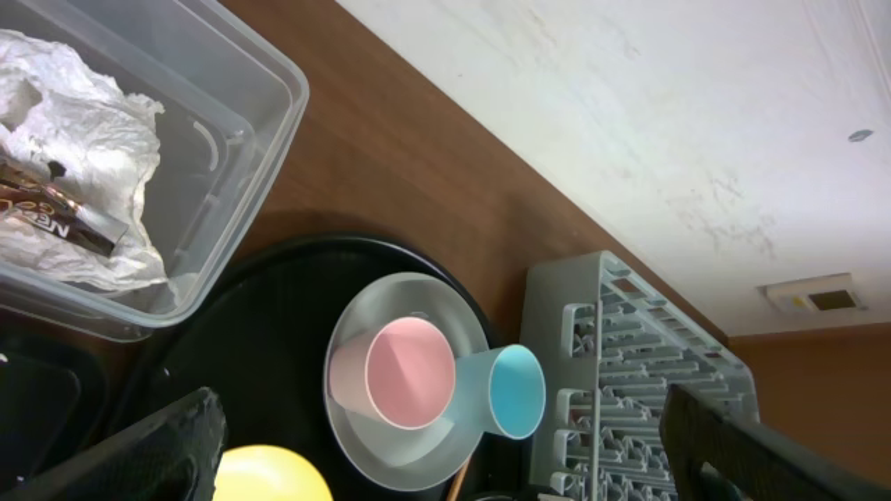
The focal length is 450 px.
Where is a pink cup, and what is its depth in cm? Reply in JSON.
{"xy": [391, 375], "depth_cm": 33.2}
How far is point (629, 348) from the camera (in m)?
0.67
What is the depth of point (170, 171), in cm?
32.5
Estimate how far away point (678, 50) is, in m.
0.46
